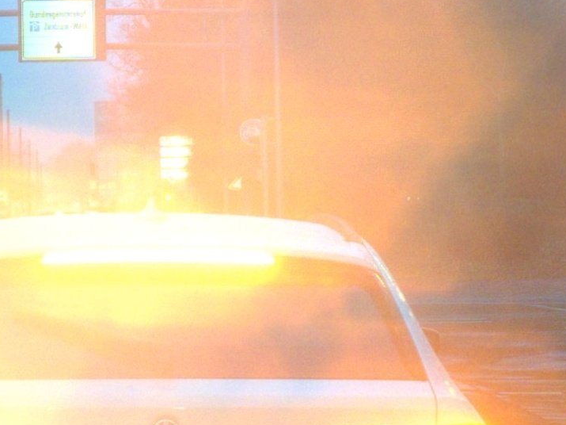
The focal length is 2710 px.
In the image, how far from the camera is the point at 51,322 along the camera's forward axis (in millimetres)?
6217

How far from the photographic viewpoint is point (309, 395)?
20.5 feet

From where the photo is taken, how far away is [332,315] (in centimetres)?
627

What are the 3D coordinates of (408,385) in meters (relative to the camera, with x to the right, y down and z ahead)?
(0.29, 0.39, 6.22)

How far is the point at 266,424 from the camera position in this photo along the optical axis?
622 centimetres

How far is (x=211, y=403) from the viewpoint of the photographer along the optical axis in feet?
20.5

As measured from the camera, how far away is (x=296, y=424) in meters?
6.22

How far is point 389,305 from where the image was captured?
625 centimetres

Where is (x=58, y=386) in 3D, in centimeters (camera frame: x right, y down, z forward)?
(-52, 40, 621)

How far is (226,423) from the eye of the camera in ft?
20.4

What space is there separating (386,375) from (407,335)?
10 cm

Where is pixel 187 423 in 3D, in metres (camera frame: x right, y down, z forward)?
(-0.22, 0.48, 6.22)

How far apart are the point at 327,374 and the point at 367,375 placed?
0.09 meters

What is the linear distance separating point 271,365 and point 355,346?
0.65 ft

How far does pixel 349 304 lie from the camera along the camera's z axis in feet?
20.5
